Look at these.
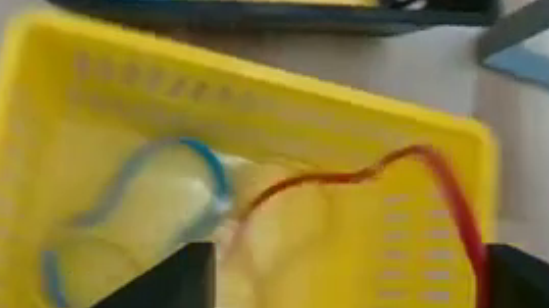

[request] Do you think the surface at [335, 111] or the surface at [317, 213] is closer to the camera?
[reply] surface at [335, 111]
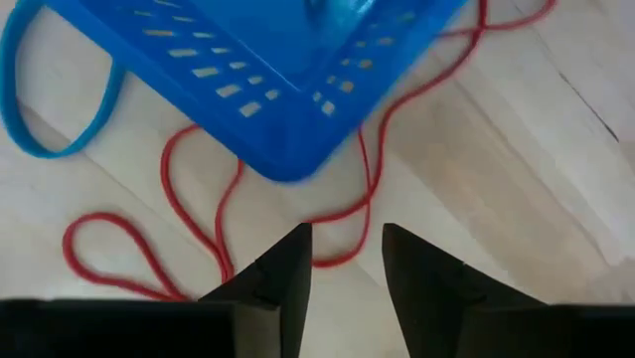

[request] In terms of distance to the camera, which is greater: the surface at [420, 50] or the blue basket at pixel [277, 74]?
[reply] blue basket at pixel [277, 74]
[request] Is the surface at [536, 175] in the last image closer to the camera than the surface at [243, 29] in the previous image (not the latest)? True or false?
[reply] True.
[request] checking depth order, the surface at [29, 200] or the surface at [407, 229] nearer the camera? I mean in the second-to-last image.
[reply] surface at [29, 200]
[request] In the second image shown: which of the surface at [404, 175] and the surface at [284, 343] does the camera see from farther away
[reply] surface at [404, 175]
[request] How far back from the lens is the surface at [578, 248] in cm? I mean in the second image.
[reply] 13.8
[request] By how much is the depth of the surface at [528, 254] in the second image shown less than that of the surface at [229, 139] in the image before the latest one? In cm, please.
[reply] 9.6
